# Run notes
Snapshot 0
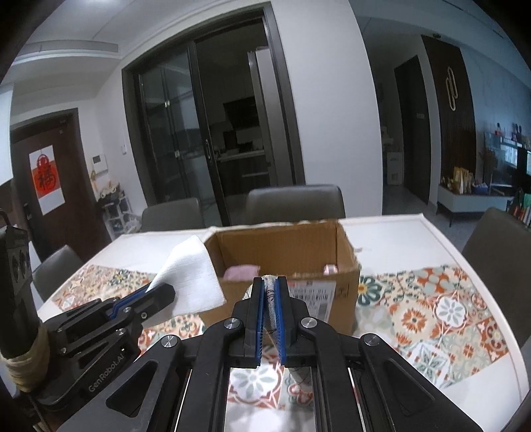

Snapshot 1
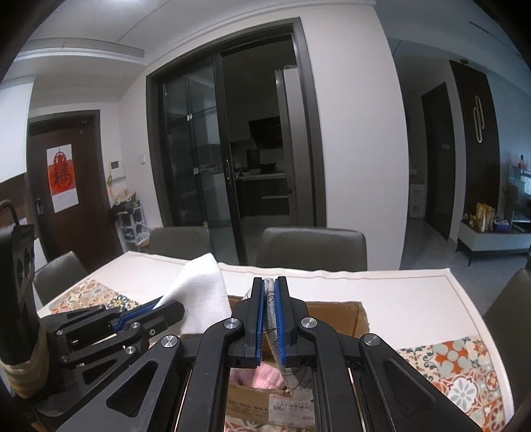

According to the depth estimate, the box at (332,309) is 0.9 feet from the camera.
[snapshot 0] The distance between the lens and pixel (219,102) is 10.1 feet.
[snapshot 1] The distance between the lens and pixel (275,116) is 10.1 feet.
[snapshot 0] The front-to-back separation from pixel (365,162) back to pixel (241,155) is 6.6 feet.
